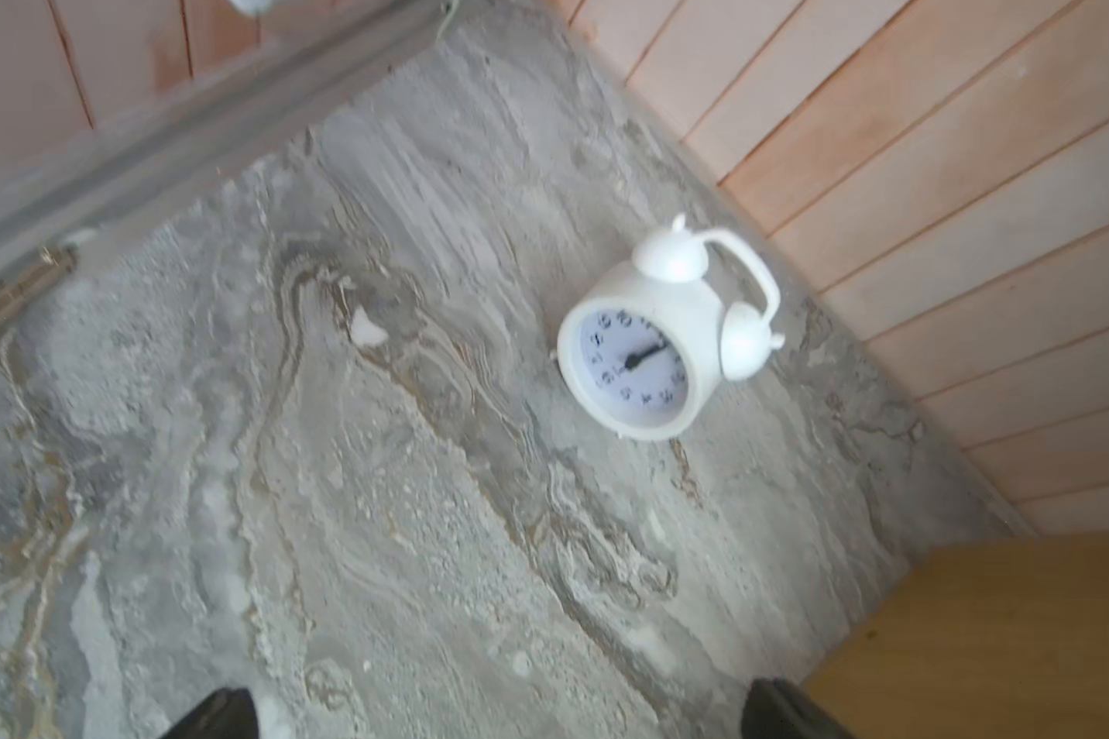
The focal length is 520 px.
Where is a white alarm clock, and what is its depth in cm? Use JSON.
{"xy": [650, 345], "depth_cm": 27.1}
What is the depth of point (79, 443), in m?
0.217
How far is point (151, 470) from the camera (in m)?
0.224
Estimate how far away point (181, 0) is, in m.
0.284
